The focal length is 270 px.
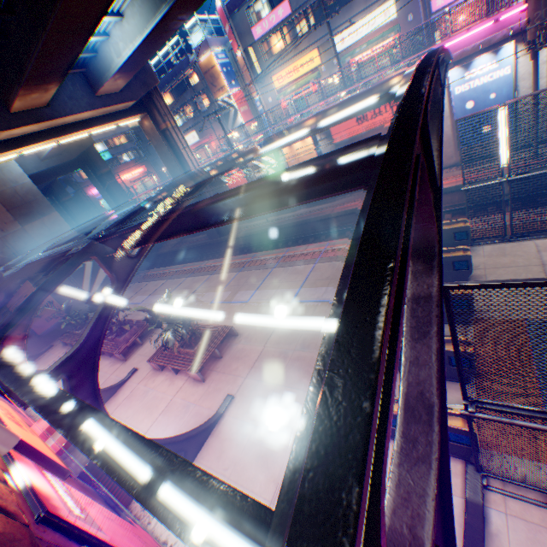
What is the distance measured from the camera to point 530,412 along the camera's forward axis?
397 cm

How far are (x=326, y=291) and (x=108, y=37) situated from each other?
18846mm

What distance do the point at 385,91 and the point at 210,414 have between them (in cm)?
1040

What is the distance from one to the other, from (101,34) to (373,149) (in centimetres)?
2057

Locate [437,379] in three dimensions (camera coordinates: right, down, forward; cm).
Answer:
(127, 83, 213)

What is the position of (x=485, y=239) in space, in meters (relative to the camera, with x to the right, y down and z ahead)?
(8.62, -1.38, 11.14)

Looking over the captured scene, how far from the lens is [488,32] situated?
1406 cm

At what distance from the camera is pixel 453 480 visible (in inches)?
219

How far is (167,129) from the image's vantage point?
2392 centimetres

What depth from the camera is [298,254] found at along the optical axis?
57.2ft

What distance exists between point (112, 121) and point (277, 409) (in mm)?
23707

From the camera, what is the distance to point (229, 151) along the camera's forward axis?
22234mm

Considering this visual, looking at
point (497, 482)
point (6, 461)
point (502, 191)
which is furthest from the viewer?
point (502, 191)

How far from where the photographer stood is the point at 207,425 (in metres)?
8.88

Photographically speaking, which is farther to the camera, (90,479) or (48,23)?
(48,23)

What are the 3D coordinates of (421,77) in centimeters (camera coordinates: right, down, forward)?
(176, -233, 325)

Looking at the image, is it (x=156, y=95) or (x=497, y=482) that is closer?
(x=497, y=482)

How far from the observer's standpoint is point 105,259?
22.6 ft

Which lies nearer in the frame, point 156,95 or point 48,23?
point 48,23

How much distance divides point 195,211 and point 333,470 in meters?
4.29

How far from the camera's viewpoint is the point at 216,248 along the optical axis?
1166 inches

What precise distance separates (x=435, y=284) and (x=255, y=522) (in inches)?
90.7

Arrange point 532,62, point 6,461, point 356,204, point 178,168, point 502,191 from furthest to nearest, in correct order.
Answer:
1. point 178,168
2. point 356,204
3. point 532,62
4. point 502,191
5. point 6,461
